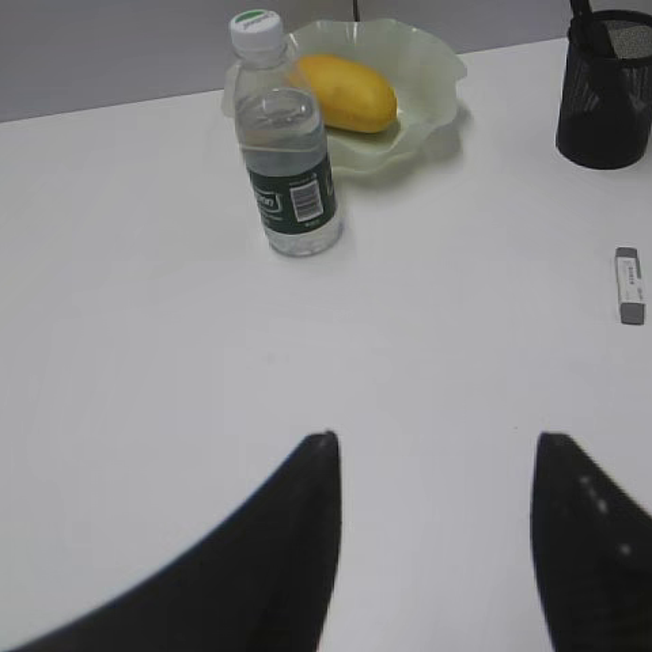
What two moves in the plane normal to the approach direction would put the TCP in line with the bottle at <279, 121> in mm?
left by 93 mm and up by 28 mm
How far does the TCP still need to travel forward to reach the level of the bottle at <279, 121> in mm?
approx. 330 mm
